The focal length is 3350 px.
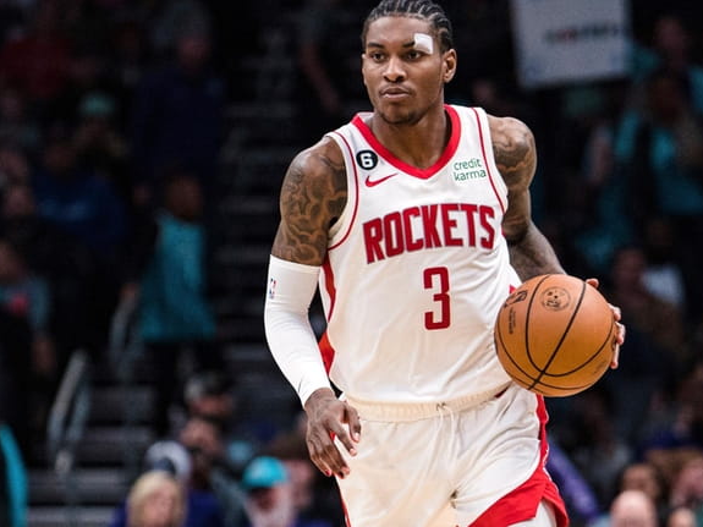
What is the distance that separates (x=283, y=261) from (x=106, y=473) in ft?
47.8

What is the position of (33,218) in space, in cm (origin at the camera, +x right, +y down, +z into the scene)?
(-247, -35, 2603)

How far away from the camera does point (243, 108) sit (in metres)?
30.4

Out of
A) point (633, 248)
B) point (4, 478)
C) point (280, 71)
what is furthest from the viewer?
point (280, 71)

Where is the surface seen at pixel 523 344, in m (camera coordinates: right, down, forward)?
(0.58, 0.27, 11.25)

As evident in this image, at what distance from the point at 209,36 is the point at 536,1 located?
4.87m

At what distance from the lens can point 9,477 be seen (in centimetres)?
2039

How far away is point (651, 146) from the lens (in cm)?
2502

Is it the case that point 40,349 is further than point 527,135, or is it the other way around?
point 40,349

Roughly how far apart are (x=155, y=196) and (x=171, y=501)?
7.39 m

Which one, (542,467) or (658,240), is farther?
(658,240)

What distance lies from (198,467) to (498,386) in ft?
31.7

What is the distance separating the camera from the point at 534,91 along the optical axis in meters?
26.7

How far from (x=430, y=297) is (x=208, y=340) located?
44.6ft

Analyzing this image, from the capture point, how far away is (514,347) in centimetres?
1131

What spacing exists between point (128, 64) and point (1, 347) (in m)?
6.50

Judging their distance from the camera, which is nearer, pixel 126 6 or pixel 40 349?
pixel 40 349

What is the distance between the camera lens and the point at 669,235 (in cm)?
2446

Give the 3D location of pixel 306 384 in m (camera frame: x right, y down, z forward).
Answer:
(-0.15, 0.41, 11.34)

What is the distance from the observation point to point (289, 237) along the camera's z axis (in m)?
11.8

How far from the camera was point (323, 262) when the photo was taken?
11.9 meters

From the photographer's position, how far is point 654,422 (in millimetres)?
22802

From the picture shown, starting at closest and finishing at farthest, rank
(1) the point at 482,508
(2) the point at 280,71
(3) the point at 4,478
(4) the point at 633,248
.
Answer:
(1) the point at 482,508
(3) the point at 4,478
(4) the point at 633,248
(2) the point at 280,71
